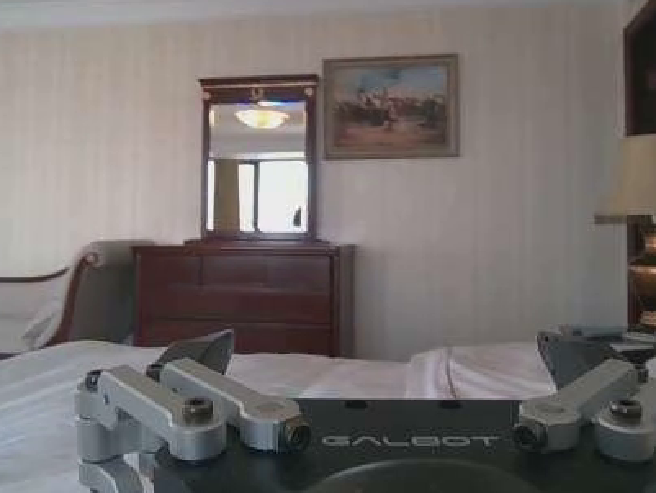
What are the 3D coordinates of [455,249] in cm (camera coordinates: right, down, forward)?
(71.4, 1.4, 356.6)

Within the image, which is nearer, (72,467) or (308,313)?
(72,467)

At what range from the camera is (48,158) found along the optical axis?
4012 millimetres

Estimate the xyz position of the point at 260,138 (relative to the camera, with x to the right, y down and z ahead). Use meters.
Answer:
(-0.386, -0.633, 3.723)

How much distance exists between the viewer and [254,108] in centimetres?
372.0

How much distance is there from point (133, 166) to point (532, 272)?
241.7 cm

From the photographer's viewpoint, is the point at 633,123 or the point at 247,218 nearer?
the point at 633,123

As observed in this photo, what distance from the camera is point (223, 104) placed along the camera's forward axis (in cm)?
375.6

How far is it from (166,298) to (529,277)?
76.71 inches

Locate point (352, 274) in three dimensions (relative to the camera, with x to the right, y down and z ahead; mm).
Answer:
(142, 149, 3617)

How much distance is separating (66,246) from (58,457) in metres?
3.19

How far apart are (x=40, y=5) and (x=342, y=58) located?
1974mm

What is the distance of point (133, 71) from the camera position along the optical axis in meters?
3.89

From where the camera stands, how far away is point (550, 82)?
343.2 cm

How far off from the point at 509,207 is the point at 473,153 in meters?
0.36

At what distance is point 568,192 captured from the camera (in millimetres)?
3436

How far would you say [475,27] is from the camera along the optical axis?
11.470ft

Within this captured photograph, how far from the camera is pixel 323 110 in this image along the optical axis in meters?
3.67

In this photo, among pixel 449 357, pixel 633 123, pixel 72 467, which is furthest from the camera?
pixel 633 123

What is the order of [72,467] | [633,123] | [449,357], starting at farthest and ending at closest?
1. [633,123]
2. [449,357]
3. [72,467]

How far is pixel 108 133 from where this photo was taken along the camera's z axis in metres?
3.93

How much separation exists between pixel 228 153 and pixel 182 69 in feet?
1.96

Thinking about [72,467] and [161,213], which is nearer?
[72,467]
